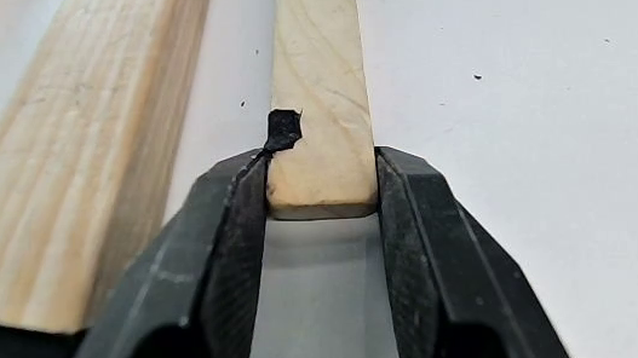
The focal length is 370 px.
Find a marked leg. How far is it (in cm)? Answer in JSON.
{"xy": [103, 98], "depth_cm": 9.7}
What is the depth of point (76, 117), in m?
0.094
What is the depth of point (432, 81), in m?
0.114
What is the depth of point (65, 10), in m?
0.120
